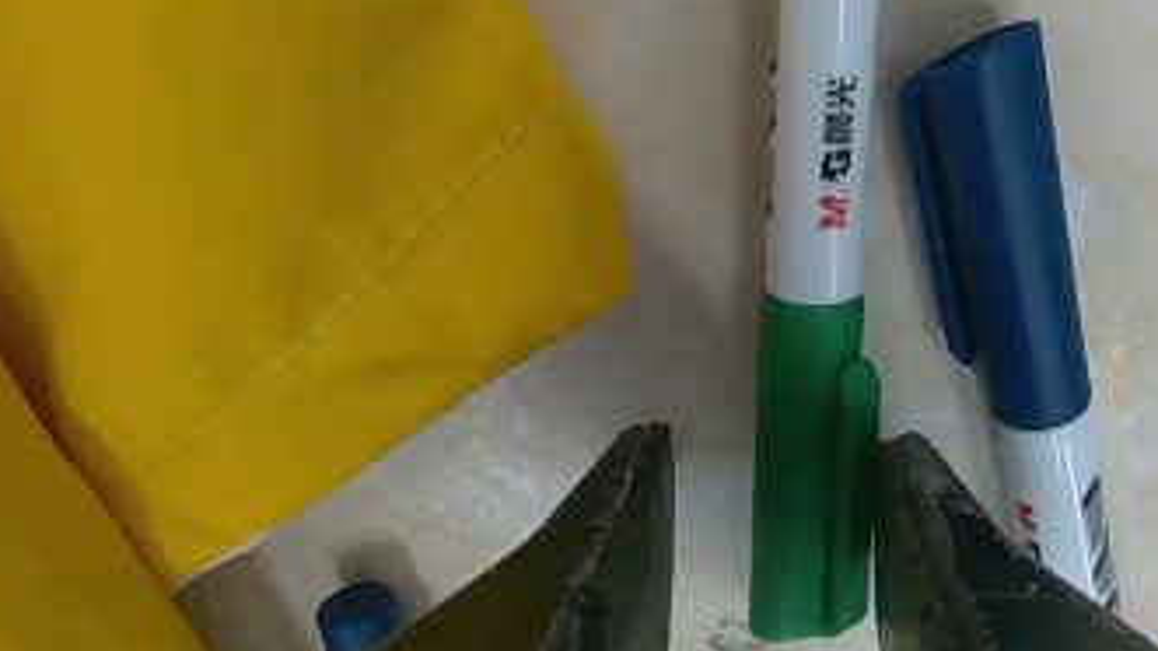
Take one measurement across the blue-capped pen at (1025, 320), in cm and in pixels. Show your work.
Physical span ≈ 1.4 cm
Endpoints: (945, 332), (1080, 313)
Apparent span = √((1080 − 945)² + (332 − 313)²) = 136 px
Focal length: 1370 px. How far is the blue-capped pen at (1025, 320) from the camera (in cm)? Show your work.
Depth = focal length × physical span / apparent span = 1370 × 1.4 / 136 = 14.1 cm
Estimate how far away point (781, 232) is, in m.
0.138
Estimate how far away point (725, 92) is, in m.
0.140
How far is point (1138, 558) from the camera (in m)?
0.161
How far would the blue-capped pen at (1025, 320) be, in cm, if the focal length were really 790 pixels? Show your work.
Depth = focal length × physical span / apparent span = 790 × 1.4 / 136 = 8.1 cm
